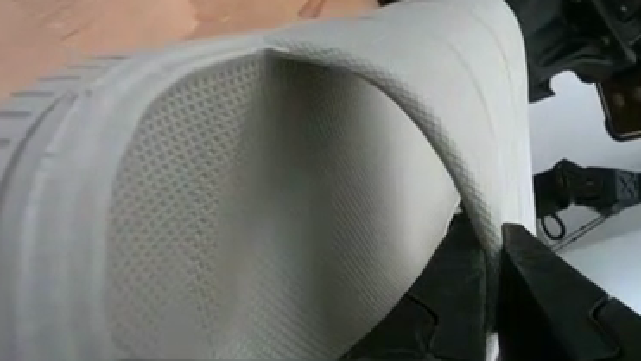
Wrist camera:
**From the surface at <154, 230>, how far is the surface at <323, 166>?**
about 1.9 in

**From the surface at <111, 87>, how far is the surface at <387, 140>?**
about 2.9 in

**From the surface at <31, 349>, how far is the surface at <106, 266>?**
about 0.6 in

